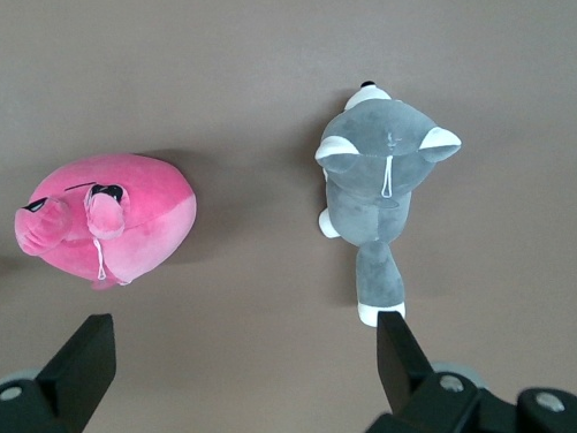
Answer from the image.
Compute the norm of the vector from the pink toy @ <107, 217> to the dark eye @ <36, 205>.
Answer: 7.2 cm
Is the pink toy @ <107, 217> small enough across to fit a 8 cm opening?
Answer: Nope
